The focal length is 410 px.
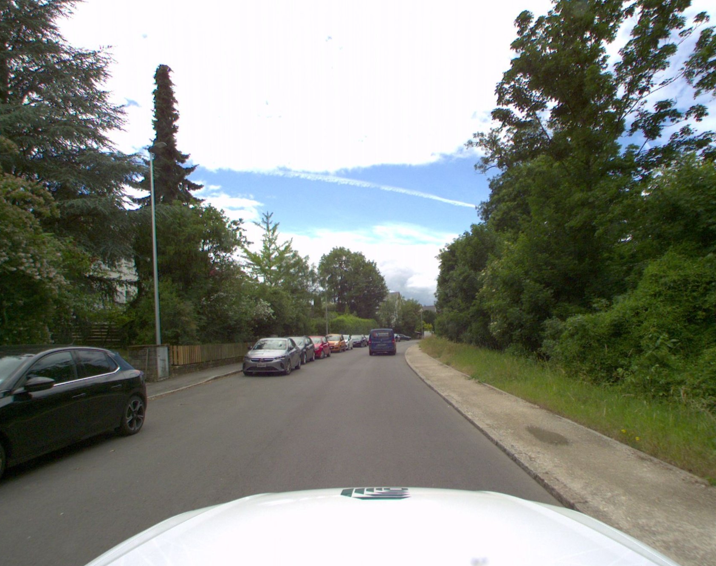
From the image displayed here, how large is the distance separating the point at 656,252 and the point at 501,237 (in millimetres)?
8331

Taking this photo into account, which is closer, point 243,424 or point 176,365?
point 243,424

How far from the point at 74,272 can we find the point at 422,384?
9422mm

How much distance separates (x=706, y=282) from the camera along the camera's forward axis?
9.92 metres

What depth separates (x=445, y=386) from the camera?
1087cm

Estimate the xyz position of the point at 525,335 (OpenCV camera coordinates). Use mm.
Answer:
(6386, 1988, 15479)

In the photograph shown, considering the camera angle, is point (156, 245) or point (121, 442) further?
point (156, 245)

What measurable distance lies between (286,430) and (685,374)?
7629 millimetres

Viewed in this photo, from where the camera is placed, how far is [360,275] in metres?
72.2

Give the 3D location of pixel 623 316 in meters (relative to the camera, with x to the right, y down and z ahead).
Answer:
(6.81, 0.87, 10.38)

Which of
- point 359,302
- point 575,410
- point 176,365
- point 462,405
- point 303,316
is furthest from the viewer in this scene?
point 359,302

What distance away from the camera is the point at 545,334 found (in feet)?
47.6

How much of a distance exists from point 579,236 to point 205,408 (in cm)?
1448

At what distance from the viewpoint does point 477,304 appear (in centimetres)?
2200

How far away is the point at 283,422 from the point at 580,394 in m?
5.49

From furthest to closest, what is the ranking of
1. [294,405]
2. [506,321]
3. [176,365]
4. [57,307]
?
1. [506,321]
2. [176,365]
3. [57,307]
4. [294,405]

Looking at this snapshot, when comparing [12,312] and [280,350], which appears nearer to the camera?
[12,312]

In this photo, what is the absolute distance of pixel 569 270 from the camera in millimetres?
14409

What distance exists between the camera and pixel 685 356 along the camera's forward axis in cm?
940

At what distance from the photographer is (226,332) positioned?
67.3 ft

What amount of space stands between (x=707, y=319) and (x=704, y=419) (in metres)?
6.01

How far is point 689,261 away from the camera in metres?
10.7

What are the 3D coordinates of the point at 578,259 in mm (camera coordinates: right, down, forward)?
(7955, -813, 14873)
